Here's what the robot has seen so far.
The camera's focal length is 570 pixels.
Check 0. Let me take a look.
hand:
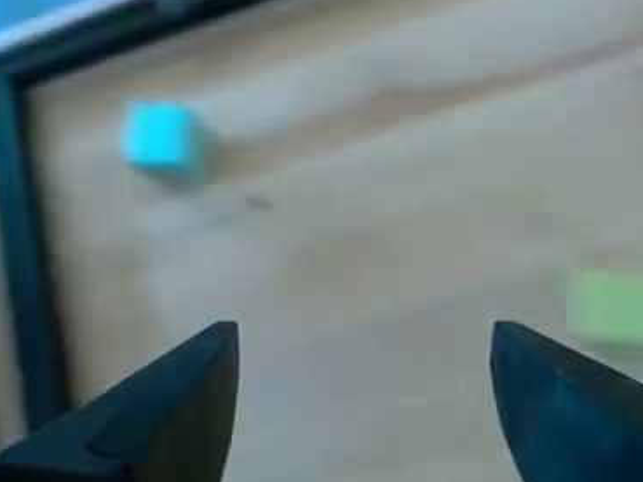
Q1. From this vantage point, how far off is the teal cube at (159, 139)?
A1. 29 centimetres.

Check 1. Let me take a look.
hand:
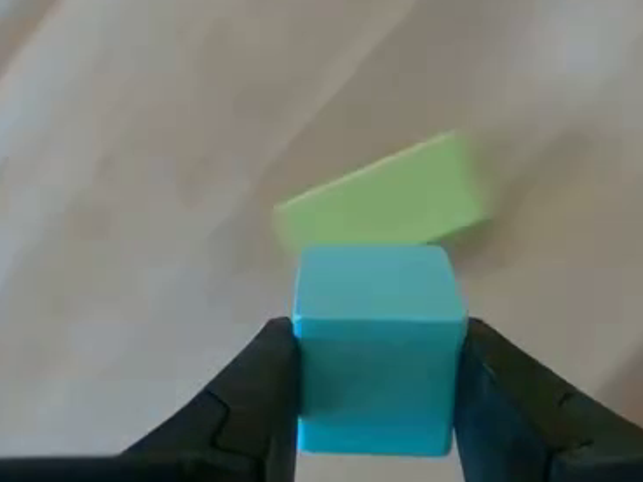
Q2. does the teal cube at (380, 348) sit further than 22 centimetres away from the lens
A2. No.

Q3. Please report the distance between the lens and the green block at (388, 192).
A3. 18 centimetres.

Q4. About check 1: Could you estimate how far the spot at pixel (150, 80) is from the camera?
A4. 19 centimetres.

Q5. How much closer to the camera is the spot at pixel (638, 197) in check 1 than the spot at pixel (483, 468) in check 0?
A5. 7 centimetres.

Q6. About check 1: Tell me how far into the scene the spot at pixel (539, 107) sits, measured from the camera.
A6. 18 centimetres.

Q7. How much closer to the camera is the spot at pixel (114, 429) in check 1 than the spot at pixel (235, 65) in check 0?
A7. 12 centimetres.

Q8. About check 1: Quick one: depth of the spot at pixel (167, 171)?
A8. 19 centimetres.

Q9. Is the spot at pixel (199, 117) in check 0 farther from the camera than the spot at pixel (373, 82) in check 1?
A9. Yes.

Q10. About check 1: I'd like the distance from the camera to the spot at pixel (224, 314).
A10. 20 centimetres.

